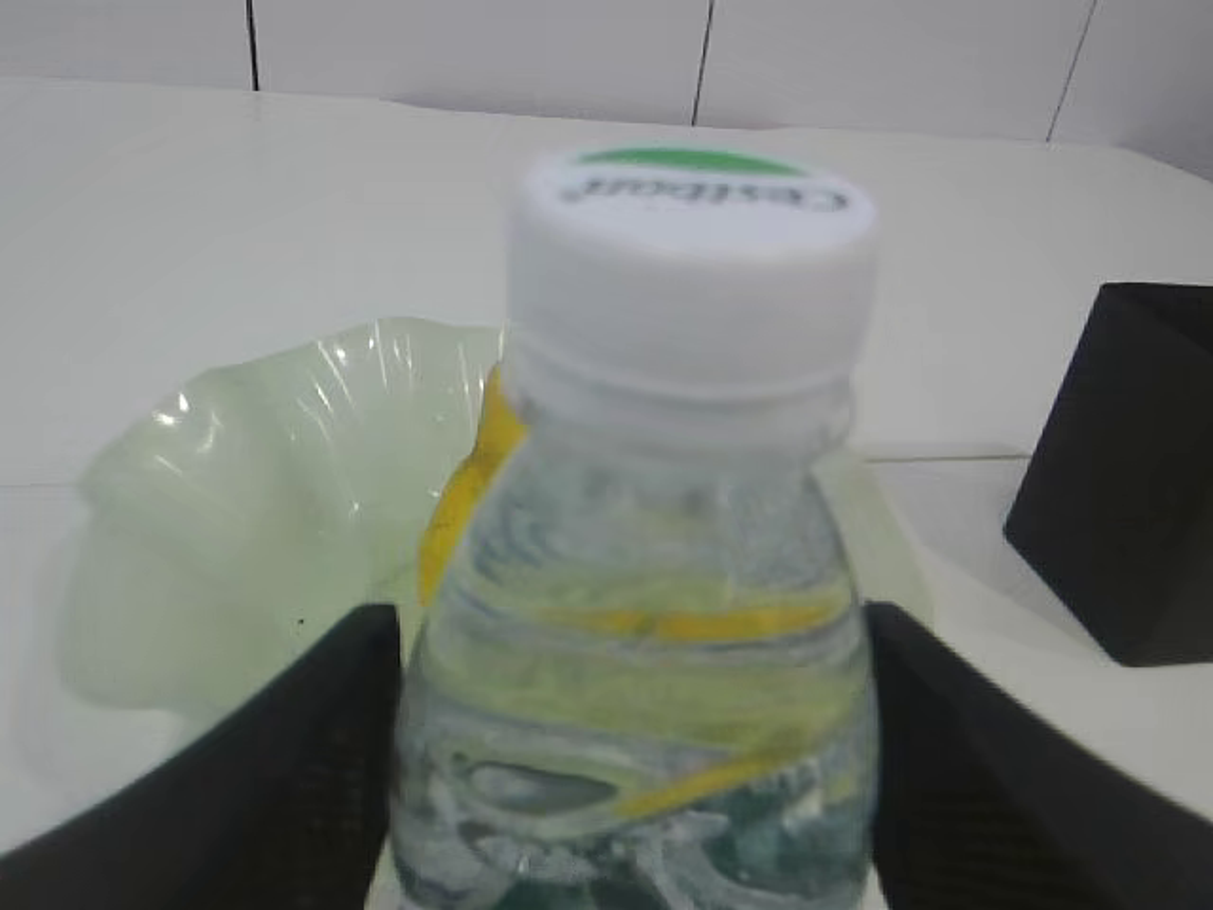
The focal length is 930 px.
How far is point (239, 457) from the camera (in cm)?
27.7
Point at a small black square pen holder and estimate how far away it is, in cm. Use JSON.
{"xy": [1109, 520], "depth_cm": 30.3}
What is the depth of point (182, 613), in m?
0.228
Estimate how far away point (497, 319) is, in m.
0.479
